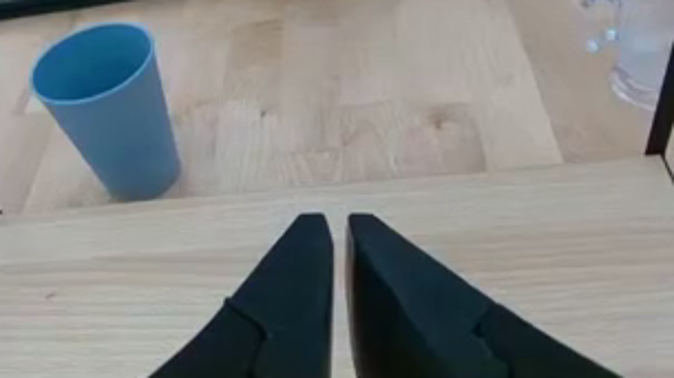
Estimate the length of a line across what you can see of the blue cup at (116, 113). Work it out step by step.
Real span ≈ 6.6 cm
Edge pixels: (60, 125), (164, 103)
Span in the image = √((164 − 60)² + (125 − 103)²) = 106 px
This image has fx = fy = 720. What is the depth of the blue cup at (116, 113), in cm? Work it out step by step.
Distance from the camera = focal length × real span / span in the image = 720 × 6.6 / 106 = 44.8 cm
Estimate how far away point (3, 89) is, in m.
0.64
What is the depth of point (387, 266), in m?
0.09
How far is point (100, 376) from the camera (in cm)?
35.5
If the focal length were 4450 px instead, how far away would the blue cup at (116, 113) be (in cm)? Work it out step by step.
Distance from the camera = focal length × real span / span in the image = 4450 × 6.6 / 106 = 277.1 cm
